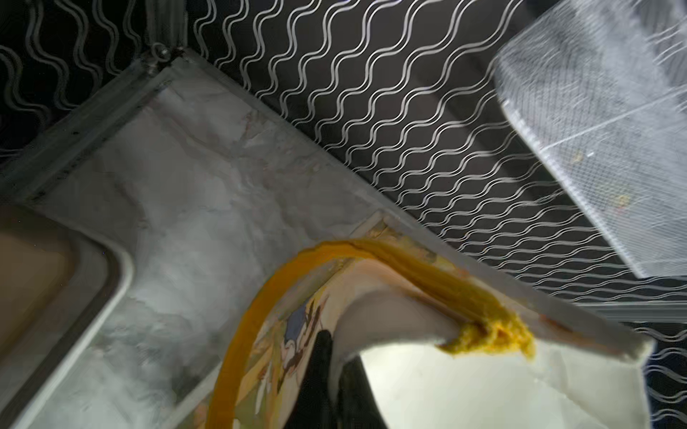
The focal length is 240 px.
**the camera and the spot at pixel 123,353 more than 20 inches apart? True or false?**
False.

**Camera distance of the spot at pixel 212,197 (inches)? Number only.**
13.6

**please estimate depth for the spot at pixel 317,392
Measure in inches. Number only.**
2.5

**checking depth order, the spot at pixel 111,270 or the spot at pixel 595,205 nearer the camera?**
spot at pixel 111,270

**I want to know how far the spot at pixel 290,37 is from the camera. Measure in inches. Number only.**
13.8

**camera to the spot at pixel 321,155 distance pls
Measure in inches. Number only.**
18.8

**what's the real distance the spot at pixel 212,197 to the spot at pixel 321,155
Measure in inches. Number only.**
8.4

